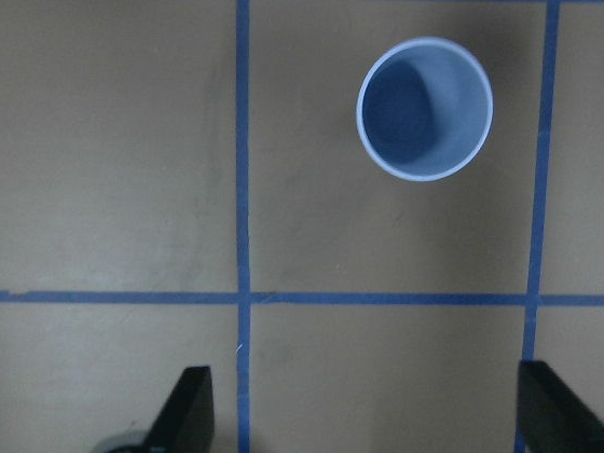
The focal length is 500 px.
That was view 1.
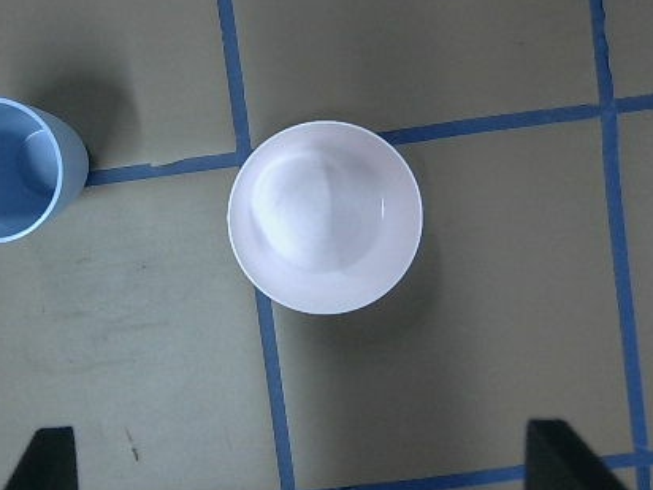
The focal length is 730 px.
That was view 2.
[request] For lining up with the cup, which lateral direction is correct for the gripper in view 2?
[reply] left
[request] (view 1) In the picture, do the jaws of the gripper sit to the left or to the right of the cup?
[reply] left
